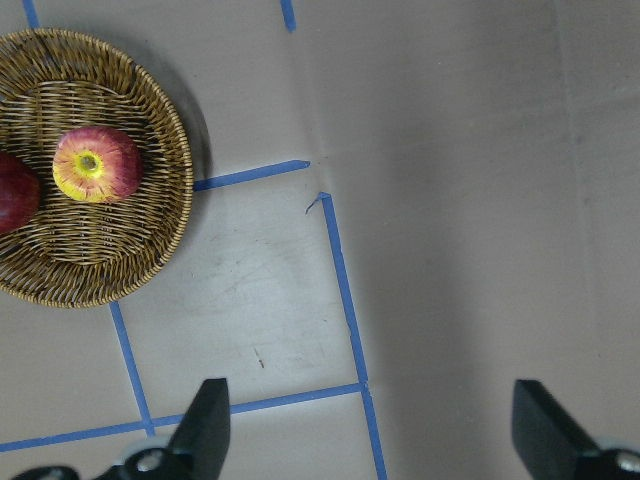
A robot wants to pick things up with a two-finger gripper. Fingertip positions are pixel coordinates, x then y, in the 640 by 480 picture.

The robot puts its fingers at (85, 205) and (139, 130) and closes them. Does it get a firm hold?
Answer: Yes

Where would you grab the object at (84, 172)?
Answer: [[98, 112], [109, 214]]

